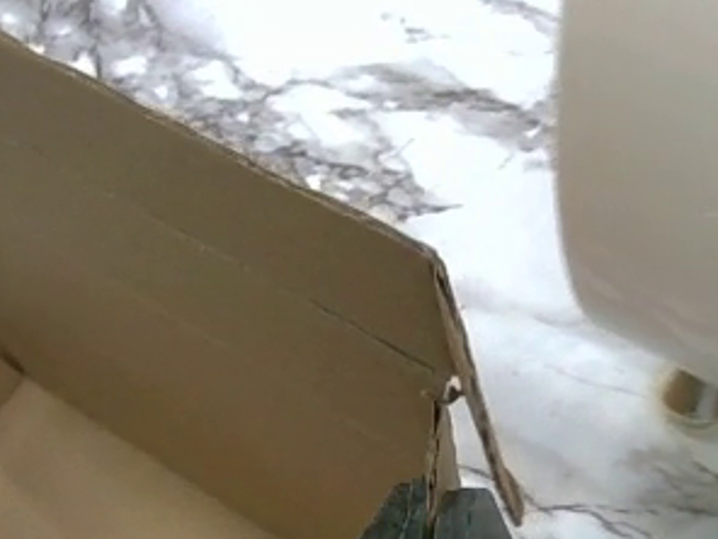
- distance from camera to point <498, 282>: 33.6 cm.
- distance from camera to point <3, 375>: 32.4 cm.
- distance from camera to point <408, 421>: 16.2 cm.
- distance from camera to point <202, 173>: 14.8 cm.
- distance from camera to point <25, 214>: 20.8 cm.
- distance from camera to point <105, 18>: 46.0 cm.
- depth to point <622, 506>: 28.0 cm.
